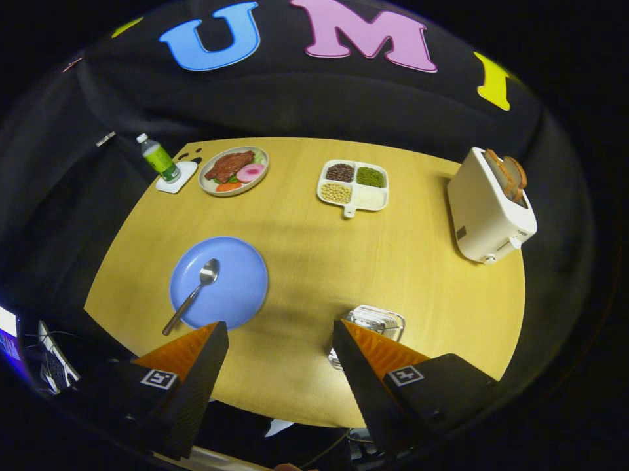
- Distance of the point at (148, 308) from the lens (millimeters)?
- That's 334 millimeters.
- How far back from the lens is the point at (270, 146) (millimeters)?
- Maybe 636 millimeters.
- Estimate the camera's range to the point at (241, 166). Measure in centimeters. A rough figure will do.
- Somewhere near 54 centimeters.
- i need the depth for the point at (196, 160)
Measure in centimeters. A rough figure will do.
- Roughly 63 centimeters.
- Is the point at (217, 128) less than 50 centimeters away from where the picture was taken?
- No.
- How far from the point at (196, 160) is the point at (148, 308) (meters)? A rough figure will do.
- Just about 0.58 meters.
